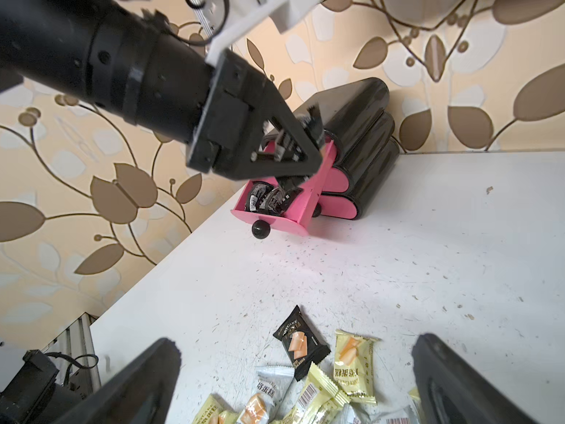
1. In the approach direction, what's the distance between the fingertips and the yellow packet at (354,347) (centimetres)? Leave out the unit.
13.0
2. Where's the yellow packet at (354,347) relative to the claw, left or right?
right
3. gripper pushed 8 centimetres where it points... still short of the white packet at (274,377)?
yes
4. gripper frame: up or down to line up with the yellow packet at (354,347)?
down
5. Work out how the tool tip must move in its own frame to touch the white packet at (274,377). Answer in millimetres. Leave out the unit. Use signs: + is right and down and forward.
[-21, 224, 128]
